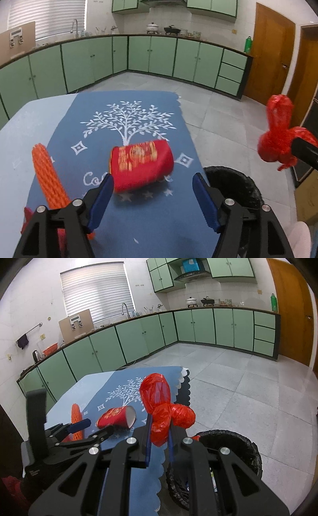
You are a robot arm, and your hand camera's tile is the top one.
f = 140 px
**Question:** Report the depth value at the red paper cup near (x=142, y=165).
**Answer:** 0.151 m

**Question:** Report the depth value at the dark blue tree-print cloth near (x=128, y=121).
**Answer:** 0.293 m

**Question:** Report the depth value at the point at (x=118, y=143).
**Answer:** 0.237 m

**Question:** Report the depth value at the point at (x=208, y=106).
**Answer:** 1.539 m

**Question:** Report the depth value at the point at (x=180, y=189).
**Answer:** 0.175 m

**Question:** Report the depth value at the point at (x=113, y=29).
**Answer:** 2.120 m

